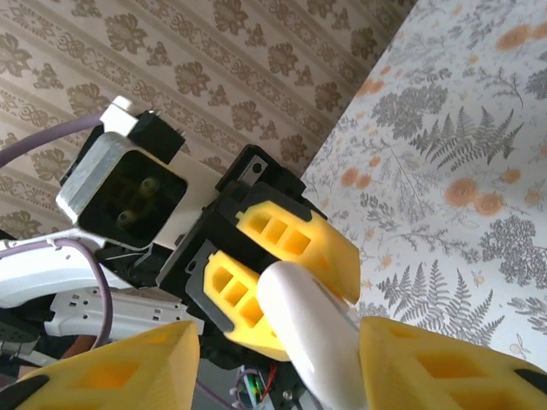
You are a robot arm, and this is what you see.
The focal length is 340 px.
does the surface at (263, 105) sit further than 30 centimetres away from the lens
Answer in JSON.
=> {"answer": true}
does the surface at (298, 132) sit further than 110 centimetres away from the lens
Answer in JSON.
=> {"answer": false}
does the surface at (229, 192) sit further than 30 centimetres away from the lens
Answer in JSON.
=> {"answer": false}
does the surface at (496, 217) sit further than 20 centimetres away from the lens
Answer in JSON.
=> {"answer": true}
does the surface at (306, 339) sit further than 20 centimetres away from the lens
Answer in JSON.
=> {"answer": false}
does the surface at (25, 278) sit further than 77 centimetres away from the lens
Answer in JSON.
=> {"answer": false}
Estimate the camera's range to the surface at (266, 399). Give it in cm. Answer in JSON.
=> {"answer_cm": 52}
